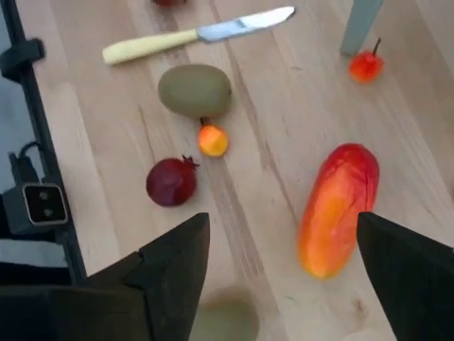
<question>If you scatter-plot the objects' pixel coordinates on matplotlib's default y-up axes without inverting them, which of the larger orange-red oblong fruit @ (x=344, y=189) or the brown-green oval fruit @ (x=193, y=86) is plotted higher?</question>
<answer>The larger orange-red oblong fruit.</answer>
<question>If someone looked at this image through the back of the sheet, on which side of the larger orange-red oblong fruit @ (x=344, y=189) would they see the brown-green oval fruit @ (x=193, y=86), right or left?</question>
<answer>Right.</answer>
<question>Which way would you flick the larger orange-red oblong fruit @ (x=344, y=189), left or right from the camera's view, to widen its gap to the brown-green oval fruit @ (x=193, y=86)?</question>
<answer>Right.</answer>
